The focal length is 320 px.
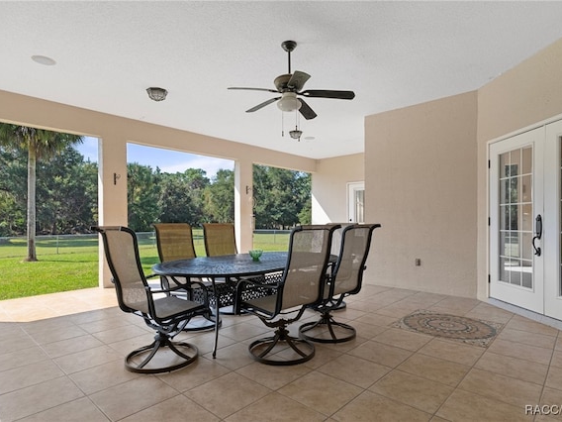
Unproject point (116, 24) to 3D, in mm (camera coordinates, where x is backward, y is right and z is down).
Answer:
(-2864, -1461, -1656)

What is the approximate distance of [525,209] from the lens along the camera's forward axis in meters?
3.72

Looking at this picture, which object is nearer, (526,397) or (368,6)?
(526,397)

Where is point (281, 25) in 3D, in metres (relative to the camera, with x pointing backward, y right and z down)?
(-2.89, 0.00, -1.66)

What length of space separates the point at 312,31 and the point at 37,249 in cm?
960

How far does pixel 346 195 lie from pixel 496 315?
556cm

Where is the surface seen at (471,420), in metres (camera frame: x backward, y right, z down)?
(-1.79, 1.06, 1.16)

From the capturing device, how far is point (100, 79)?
13.2ft

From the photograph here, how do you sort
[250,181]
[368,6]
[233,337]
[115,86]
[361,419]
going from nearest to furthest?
1. [361,419]
2. [368,6]
3. [233,337]
4. [115,86]
5. [250,181]

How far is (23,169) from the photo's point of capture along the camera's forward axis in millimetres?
11044

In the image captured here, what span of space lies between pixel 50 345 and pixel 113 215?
267cm

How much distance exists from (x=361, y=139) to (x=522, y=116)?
3.74 m

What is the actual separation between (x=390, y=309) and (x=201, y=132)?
4.81m

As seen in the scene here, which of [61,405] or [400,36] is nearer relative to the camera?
[61,405]

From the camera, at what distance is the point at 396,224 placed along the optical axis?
532 cm

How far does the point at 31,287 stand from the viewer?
6164 mm

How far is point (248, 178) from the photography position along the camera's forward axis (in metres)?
7.65

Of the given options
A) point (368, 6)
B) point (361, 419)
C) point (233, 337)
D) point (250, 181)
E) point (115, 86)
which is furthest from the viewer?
point (250, 181)

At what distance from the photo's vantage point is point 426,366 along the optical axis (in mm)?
2467

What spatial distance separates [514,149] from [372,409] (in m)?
3.59

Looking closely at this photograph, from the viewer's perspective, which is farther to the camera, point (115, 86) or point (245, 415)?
point (115, 86)

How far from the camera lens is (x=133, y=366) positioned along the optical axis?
97.5 inches

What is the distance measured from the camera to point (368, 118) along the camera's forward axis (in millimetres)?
5651
